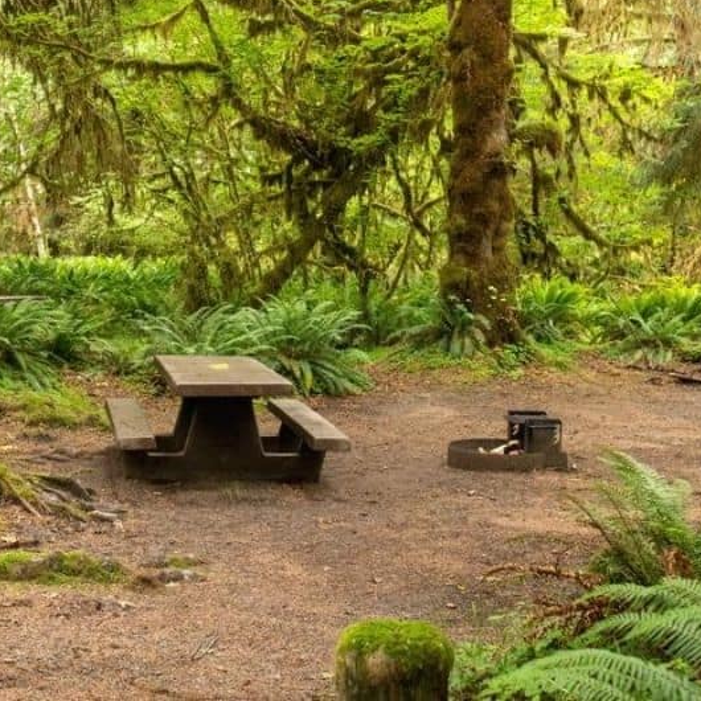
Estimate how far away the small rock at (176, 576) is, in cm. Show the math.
Endpoints: (159, 577), (200, 574)
Physical size ≈ 20.9 cm
Size in the image = √((200 − 159)² + (577 − 574)²) = 41 px
Focal length ≈ 1090 px
Distance = focal length × physical size / size in the image = 1090 × 20.9 / 41 = 555.6 cm
